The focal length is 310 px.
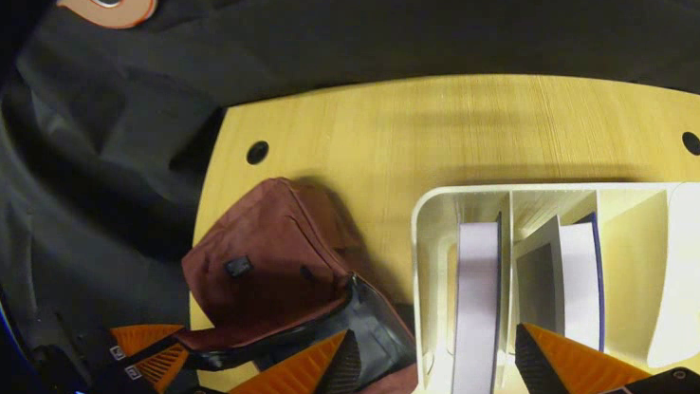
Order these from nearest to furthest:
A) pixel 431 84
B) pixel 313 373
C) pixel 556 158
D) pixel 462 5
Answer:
pixel 313 373, pixel 462 5, pixel 556 158, pixel 431 84

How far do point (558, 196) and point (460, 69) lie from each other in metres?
0.309

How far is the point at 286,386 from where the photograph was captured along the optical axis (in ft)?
0.307

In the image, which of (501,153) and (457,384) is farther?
(501,153)

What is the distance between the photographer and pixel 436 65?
0.423m

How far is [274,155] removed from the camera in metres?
0.592

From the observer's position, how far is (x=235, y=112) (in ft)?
2.195

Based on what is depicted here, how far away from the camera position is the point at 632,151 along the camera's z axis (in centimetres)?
33.9

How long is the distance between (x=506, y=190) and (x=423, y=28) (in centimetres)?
25.9

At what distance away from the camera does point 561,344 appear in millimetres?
92

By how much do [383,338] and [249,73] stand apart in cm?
50.5

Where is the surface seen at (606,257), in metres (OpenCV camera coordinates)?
(0.341, 0.094, 0.297)

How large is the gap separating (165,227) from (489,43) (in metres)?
0.782

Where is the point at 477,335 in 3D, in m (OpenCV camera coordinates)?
(0.083, 0.110, 0.177)

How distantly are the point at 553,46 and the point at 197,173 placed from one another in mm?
748

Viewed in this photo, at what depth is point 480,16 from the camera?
0.915 ft

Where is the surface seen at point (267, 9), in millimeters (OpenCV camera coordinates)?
(-119, -255, 297)

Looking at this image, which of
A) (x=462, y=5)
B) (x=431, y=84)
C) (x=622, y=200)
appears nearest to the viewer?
(x=622, y=200)

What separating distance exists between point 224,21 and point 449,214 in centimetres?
39.8

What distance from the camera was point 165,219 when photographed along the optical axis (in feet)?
2.142

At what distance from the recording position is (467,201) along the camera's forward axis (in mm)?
272

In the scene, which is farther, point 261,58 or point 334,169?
point 334,169

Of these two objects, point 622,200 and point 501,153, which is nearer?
point 622,200
